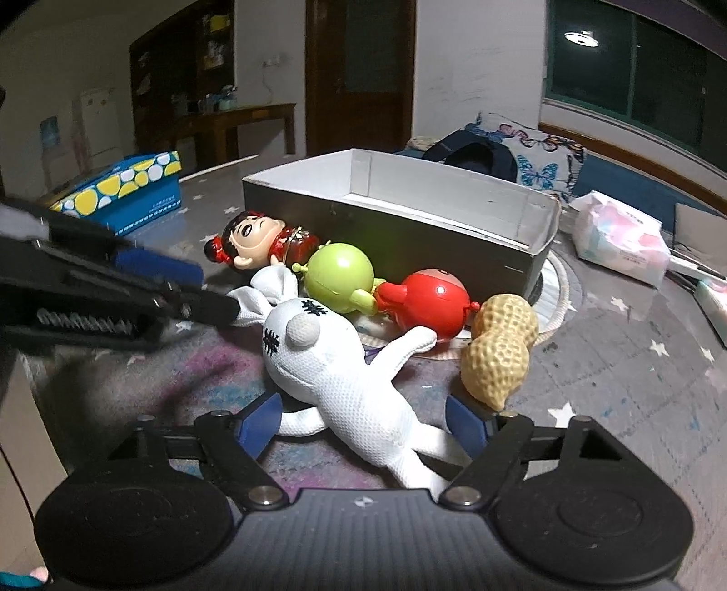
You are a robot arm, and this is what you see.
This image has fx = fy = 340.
Who's farther from the camera here, the point at (205, 58) or the point at (443, 130)?
The point at (205, 58)

Of the point at (585, 87) and the point at (115, 190), which lies nearer to the camera?
The point at (115, 190)

how much further back is the point at (159, 63) compared to the point at (619, 192)
Use meters.
Approx. 1.35 meters

